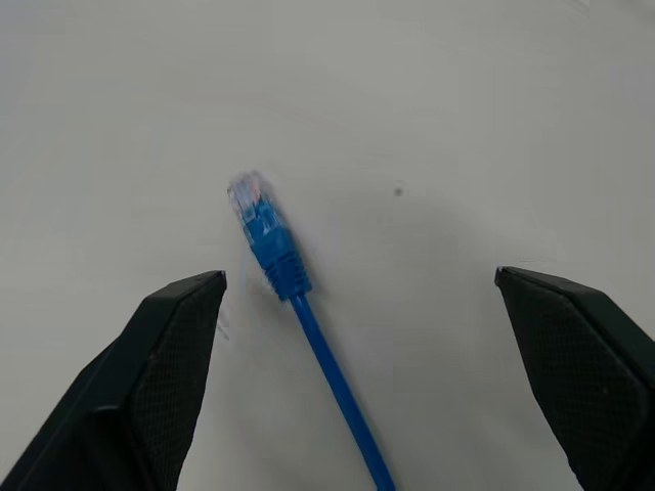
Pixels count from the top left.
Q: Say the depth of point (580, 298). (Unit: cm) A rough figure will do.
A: 7 cm
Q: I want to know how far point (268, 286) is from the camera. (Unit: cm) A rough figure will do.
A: 12 cm
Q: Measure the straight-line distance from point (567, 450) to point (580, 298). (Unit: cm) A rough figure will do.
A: 3 cm
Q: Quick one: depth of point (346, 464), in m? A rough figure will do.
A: 0.11 m
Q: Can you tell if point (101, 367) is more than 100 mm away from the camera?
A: no
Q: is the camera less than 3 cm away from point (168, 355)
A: no
